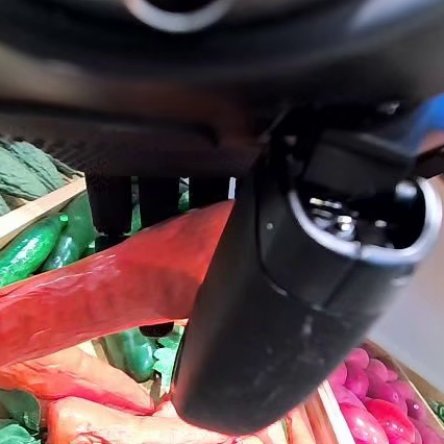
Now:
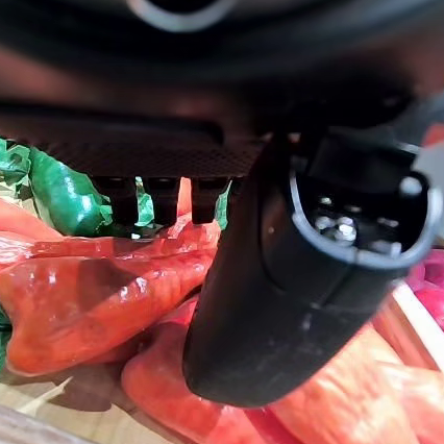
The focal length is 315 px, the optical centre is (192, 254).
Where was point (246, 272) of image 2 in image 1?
on the gripper
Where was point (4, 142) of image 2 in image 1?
hidden
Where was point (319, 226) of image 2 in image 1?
on the gripper
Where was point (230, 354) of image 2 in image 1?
on the gripper
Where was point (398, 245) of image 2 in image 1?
on the gripper
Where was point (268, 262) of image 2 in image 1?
on the gripper
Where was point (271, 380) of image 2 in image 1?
on the gripper
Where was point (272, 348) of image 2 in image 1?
on the gripper
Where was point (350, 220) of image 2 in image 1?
on the gripper
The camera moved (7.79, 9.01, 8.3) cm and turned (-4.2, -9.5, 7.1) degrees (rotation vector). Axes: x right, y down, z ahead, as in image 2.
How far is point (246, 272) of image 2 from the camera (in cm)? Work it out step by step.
Match in image 1: it moves with the camera, so can't triangulate
Depth ≈ 5.5 cm
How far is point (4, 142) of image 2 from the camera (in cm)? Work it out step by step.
Match in image 1: hidden, so can't triangulate
Depth ≈ 20.7 cm
